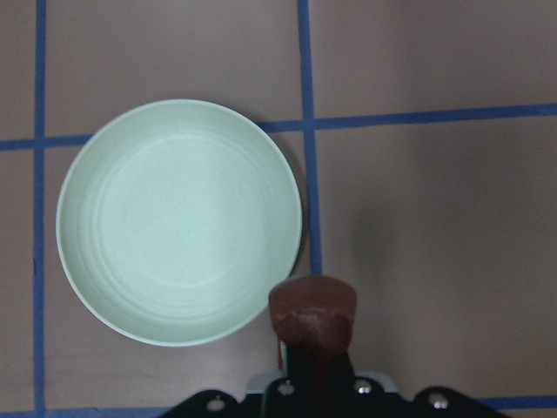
Operator: please estimate depth for the spot at (12, 159)
Give it in centimetres.
Robot: 35.0cm
Operator: Camera-to-spot at (72, 77) range in centimetres?
Robot: 35.5cm
Operator: What's the as-the-crow-flies distance from the spot at (87, 392) to the spot at (137, 16) in centimetres?
Robot: 33.3cm
Operator: So how far away from us is the spot at (145, 148) in this picture in centimetres?
Robot: 35.2cm
Operator: How far back from the lens is the spot at (95, 201) in centimetres?
Robot: 35.0cm
